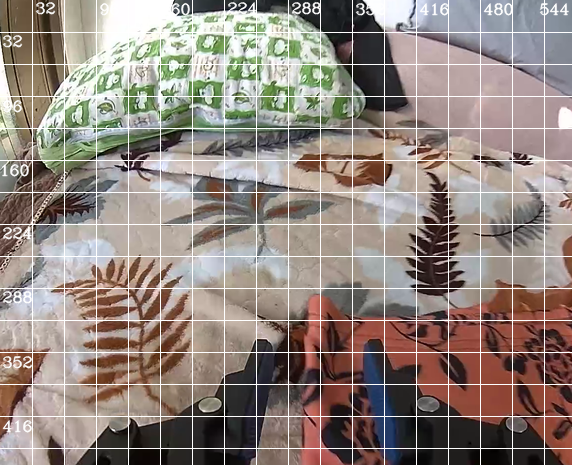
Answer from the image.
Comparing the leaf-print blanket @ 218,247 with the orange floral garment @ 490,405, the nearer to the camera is the orange floral garment.
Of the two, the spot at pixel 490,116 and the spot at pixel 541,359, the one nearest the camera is the spot at pixel 541,359.
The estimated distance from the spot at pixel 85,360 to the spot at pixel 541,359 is 14.4 inches.
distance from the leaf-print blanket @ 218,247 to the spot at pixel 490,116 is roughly 21.2 inches
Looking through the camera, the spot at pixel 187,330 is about 8.3 inches away.
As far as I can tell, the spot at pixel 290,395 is 7.0 inches from the camera.
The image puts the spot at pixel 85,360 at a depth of 7.3 inches.
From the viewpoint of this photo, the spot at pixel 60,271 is 10.2 inches away.
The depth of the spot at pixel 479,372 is 6.4 inches.
